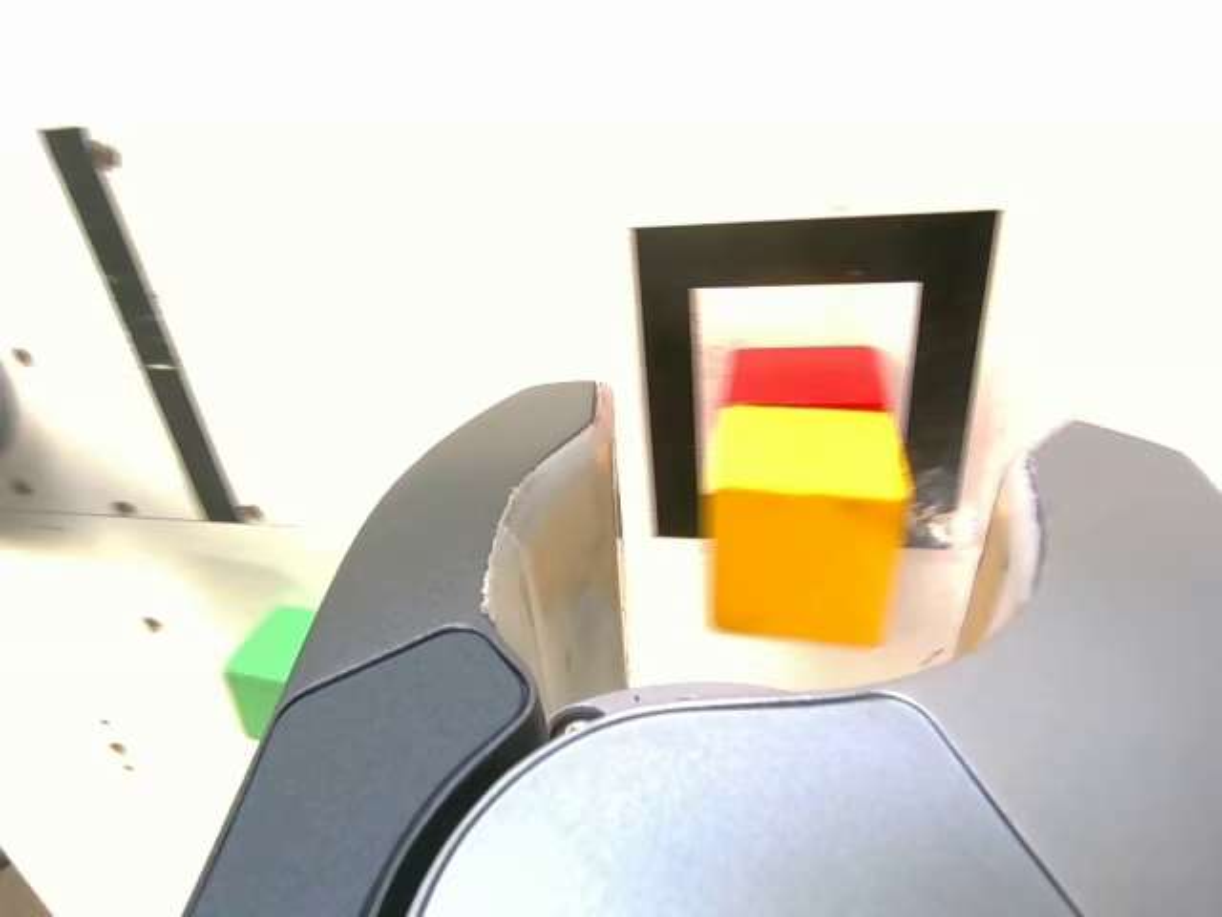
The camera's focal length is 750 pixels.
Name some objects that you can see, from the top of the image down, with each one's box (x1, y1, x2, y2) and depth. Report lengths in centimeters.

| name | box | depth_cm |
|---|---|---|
| red cube | [724, 346, 890, 411] | 20.1 |
| yellow cube | [705, 407, 911, 646] | 16.2 |
| green cube | [225, 606, 315, 739] | 28.9 |

